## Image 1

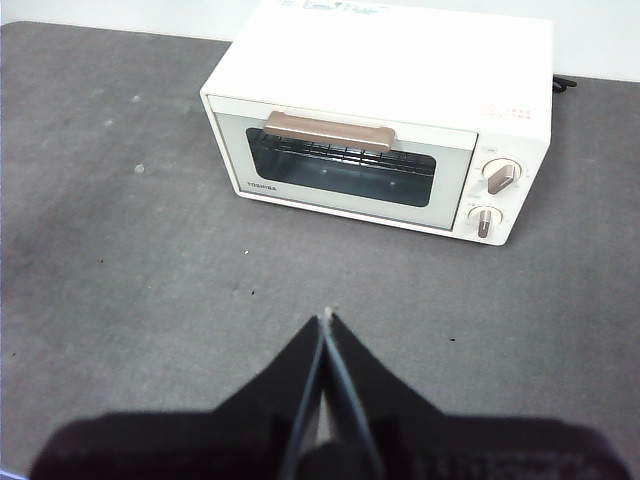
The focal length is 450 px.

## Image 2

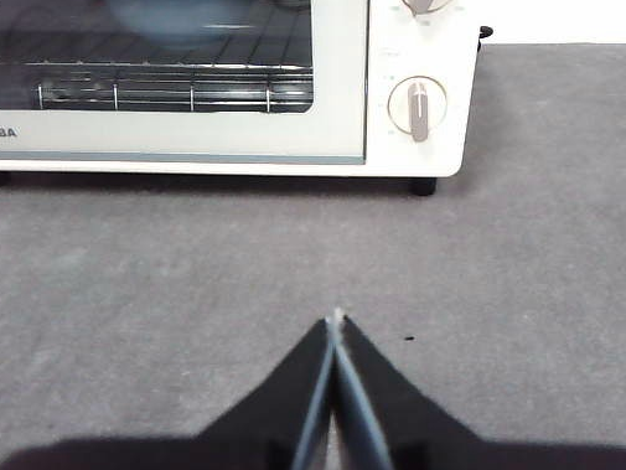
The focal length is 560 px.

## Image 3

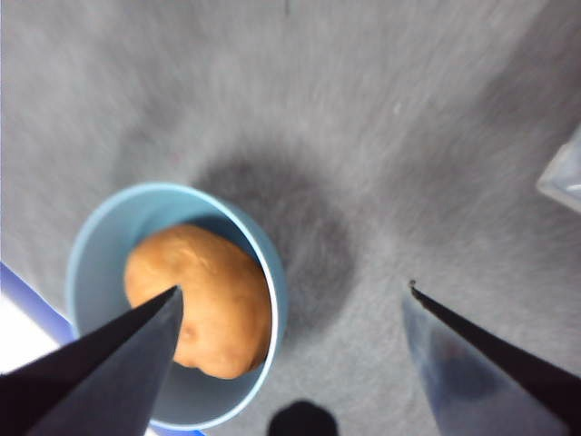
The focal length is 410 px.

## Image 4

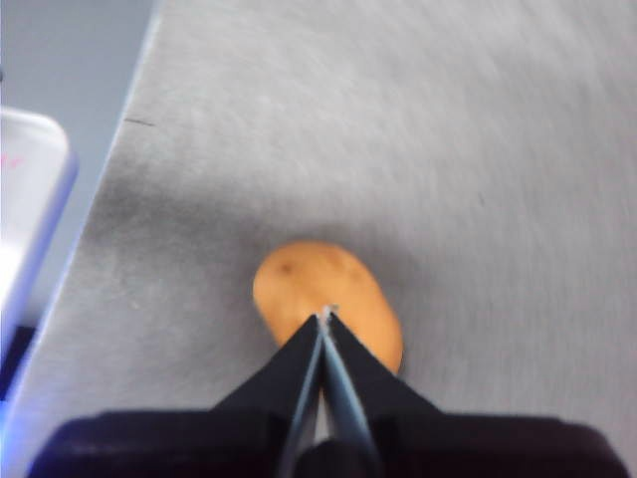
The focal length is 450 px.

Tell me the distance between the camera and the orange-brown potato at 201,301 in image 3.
7.7in.
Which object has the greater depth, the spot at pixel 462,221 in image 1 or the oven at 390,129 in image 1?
The spot at pixel 462,221 in image 1.
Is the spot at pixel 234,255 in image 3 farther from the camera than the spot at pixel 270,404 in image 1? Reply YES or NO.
YES.
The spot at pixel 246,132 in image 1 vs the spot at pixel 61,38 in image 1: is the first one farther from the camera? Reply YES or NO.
NO.
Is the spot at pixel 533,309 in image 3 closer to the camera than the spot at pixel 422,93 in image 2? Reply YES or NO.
YES.
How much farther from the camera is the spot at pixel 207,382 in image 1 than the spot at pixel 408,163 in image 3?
11.7in.
